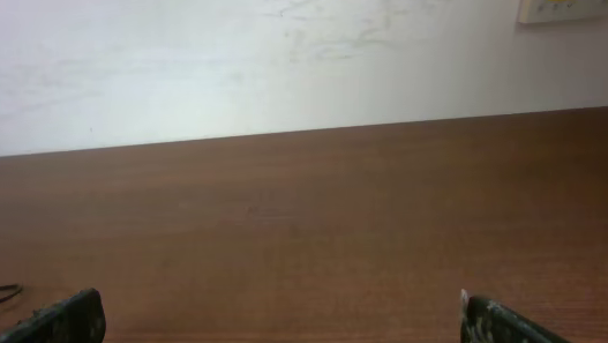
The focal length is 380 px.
Input: distance camera the spot at [541, 229]
Output: 0.371 metres
Input: Depth-wise, which is further back, the spot at [34, 202] or the spot at [66, 151]?
Output: the spot at [66, 151]
Input: How far away from the viewer does the spot at [428, 326] sit?
Output: 0.284 metres
Input: Is the spot at [315, 194] in front of the spot at [532, 268], as seen from the camera?
Output: no
Input: Depth estimate for the spot at [156, 140], please.
Output: 0.629 metres
Input: need distance the spot at [66, 151] to the spot at [34, 202]
Output: 0.170 metres
